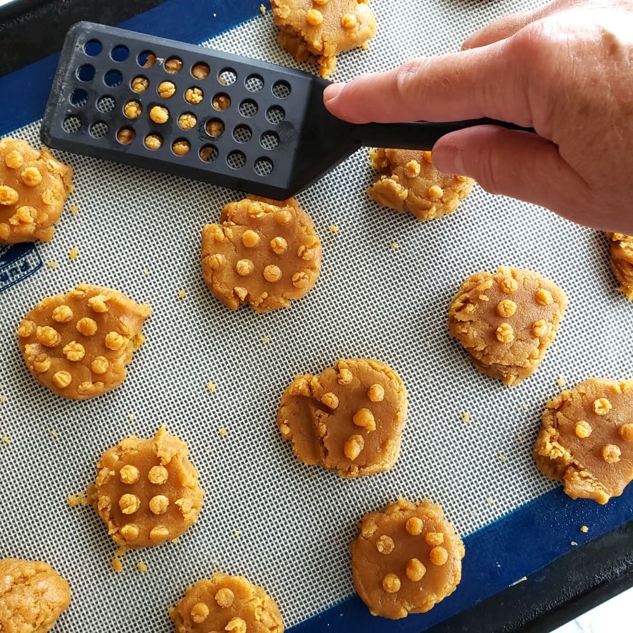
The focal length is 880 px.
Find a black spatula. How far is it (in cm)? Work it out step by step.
Location: (207, 113)
Edge pixels: (56, 87), (519, 128)
Apparent size = sqrt((519 - 56)**2 + (128 - 87)**2) = 465 px
Actual size ~ 19.9 cm
Depth = focal length * actual size / apparent size = 880 * 19.9 / 465 = 37.7 cm
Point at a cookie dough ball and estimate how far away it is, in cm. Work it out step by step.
Location: (82, 340)
Edge pixels: (26, 365), (149, 309)
Apparent size = sqrt((149 - 26)**2 + (365 - 309)**2) = 135 px
Actual size ~ 5.7 cm
Depth = focal length * actual size / apparent size = 880 * 5.7 / 135 = 37.2 cm
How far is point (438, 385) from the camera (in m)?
0.388
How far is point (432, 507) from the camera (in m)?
0.376
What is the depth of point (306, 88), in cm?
37.9
